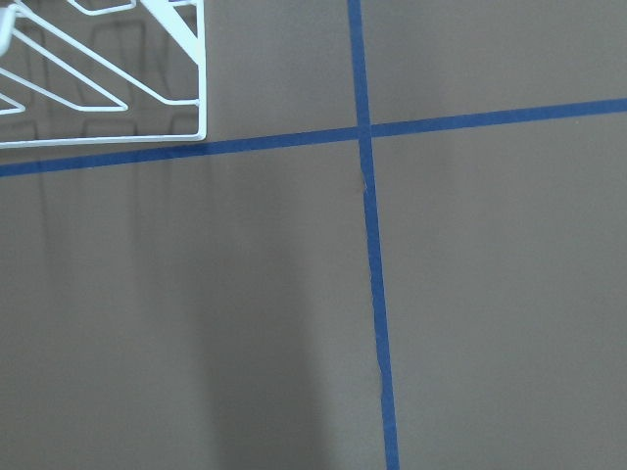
Report the depth value at the spot at pixel (531,380). I need it in centimetres. 33.8 centimeters
Tell me how far into the scene the spot at pixel (104,234) sits, measured from the camera. I need it in centimetres. 36.4 centimeters
In this image, is the spot at pixel (506,204) over 20 centimeters away from the camera? Write 1 for yes and 0 for no. 1
